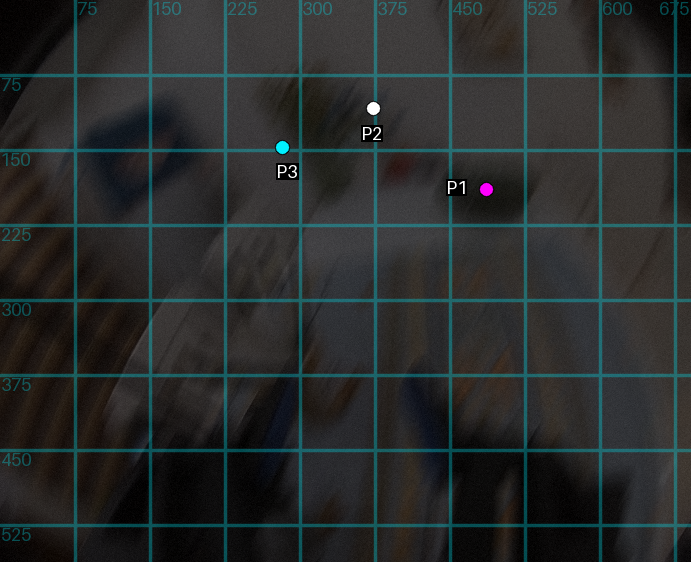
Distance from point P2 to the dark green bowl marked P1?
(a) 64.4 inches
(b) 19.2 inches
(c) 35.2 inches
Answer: (b) 19.2 inches
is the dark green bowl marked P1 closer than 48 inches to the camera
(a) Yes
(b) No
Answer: (a) Yes
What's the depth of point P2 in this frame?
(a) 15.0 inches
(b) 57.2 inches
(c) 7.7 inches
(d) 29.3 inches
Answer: (d) 29.3 inches
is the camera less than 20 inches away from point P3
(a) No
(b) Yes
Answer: (a) No
